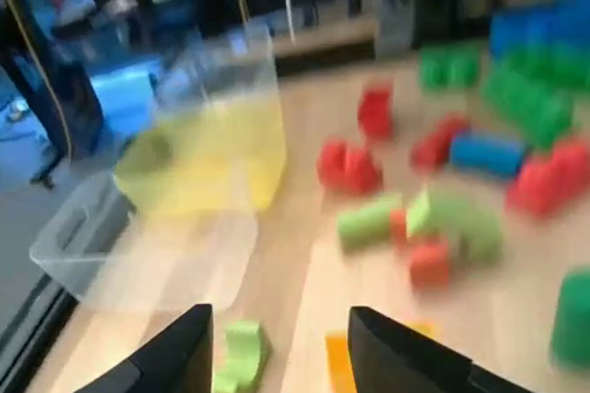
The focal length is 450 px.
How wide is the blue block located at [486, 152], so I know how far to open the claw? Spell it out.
Three centimetres.
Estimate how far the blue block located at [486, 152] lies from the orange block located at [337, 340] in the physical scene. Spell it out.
Twenty-three centimetres.
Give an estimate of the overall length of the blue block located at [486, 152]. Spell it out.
Six centimetres.
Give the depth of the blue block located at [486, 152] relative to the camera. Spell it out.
Thirty-nine centimetres.
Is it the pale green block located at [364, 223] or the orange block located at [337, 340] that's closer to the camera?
The orange block.
